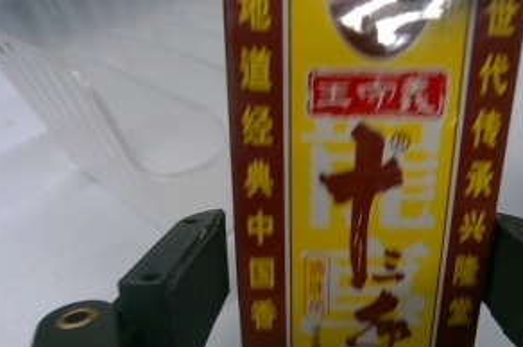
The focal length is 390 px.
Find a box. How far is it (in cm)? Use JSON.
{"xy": [371, 81], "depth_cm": 6.8}
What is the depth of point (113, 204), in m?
0.215
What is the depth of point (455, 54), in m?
0.067
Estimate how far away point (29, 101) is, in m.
0.192
